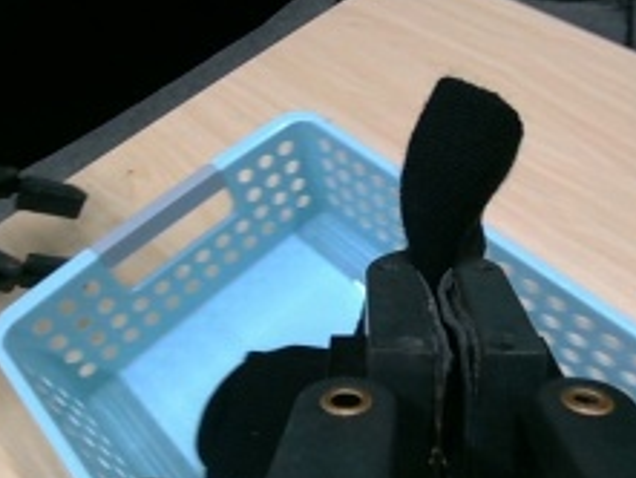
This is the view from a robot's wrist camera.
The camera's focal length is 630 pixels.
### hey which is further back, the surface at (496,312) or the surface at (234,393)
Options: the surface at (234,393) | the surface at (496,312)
the surface at (234,393)

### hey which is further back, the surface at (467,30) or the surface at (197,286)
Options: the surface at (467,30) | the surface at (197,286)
the surface at (467,30)

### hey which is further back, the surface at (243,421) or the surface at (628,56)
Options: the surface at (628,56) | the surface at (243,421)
the surface at (628,56)

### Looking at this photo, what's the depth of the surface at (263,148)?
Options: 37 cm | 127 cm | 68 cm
37 cm

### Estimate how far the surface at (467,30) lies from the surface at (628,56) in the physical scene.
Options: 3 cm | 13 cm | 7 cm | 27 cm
13 cm

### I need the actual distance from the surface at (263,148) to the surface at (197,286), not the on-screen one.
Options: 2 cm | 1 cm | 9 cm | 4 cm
9 cm

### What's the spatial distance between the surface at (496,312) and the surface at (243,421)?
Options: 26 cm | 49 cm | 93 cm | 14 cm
26 cm

